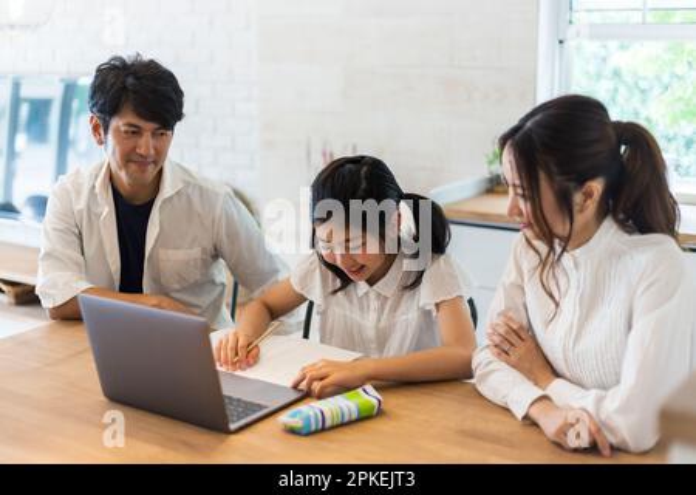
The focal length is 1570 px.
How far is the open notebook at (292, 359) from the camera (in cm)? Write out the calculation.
Opposite edges: (211, 342), (361, 355)
True size ≈ 30.3 cm
Size in the image = √((361 − 211)² + (355 − 342)²) = 151 px
Depth = focal length × true size ÷ size in the image = 1570 × 30.3 ÷ 151 = 315.0 cm
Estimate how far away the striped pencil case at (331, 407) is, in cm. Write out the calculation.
Opposite edges: (282, 428), (381, 397)
True size ≈ 18.5 cm
Size in the image = √((381 − 282)² + (428 − 397)²) = 104 px
Depth = focal length × true size ÷ size in the image = 1570 × 18.5 ÷ 104 = 279.3 cm
